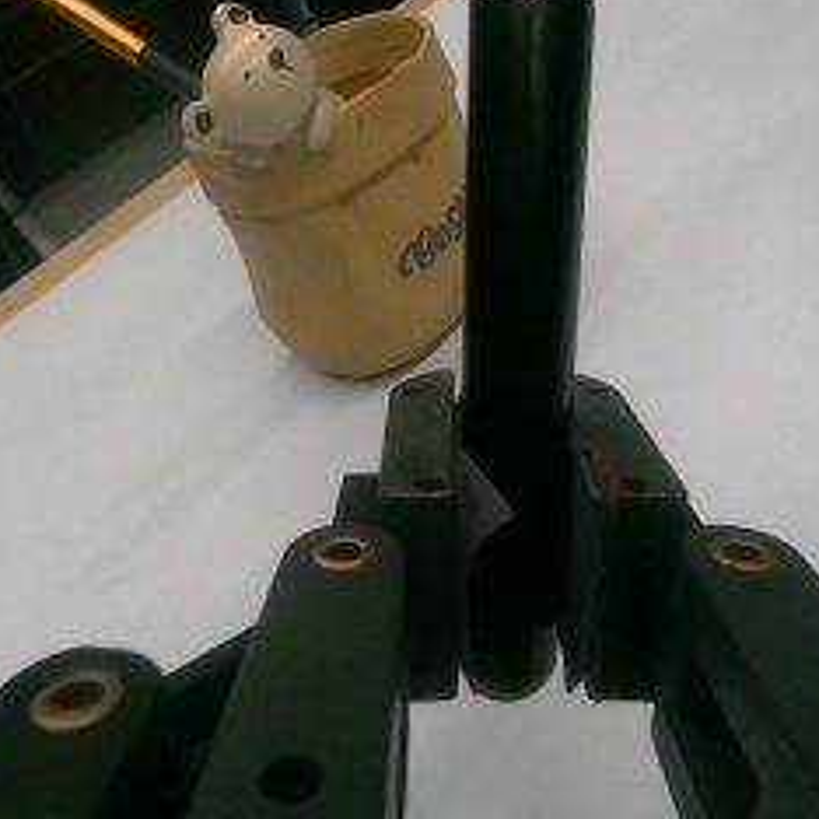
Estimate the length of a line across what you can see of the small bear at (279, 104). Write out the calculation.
True size ≈ 3.0 cm
Edge pixels: (209, 67), (329, 131)
Size in the image = √((329 - 209)² + (131 - 67)²) = 136 px
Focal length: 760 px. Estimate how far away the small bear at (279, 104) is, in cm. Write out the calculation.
Distance = focal length × true size / size in the image = 760 × 3.0 / 136 = 16.8 cm
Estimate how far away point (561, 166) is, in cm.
8.2
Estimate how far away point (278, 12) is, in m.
1.651
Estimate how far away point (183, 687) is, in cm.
6.5
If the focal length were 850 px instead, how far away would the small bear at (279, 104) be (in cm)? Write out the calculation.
Distance = focal length × true size / size in the image = 850 × 3.0 / 136 = 18.8 cm
